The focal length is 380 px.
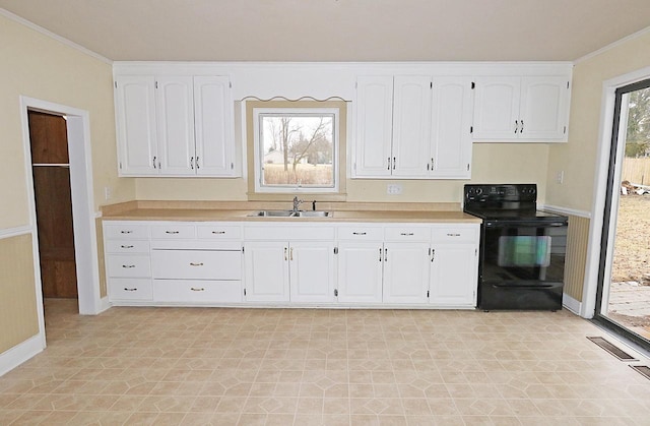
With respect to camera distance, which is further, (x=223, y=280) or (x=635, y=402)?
(x=223, y=280)

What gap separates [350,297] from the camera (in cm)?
364

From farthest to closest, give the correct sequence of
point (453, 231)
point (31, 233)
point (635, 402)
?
point (453, 231) > point (31, 233) > point (635, 402)

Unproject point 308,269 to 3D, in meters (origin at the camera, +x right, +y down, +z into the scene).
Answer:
(-0.16, 0.55, 3.62)

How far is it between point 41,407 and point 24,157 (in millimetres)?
1702

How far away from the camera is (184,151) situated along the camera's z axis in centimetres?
383

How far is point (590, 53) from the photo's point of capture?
3369 millimetres

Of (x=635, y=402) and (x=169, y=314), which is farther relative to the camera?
(x=169, y=314)

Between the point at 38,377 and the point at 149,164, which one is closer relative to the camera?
the point at 38,377

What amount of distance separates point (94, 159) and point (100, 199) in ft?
1.28

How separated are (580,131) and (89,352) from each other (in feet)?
15.1

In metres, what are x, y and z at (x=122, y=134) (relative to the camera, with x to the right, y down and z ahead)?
(-2.06, -0.80, 3.83)

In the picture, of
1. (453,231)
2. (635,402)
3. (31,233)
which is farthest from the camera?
(453,231)

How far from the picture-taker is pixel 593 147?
3.37 m

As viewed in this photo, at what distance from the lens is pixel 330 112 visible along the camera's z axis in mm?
4055

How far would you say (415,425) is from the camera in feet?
6.68

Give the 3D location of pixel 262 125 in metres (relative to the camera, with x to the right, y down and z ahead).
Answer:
(-0.68, -0.95, 4.11)

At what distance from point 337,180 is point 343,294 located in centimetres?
125

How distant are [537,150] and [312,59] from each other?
2597 millimetres

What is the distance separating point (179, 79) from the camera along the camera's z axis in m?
3.75

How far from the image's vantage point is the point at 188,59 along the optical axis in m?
3.63

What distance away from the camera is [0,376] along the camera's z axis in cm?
250

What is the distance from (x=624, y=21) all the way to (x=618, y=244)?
1786 mm
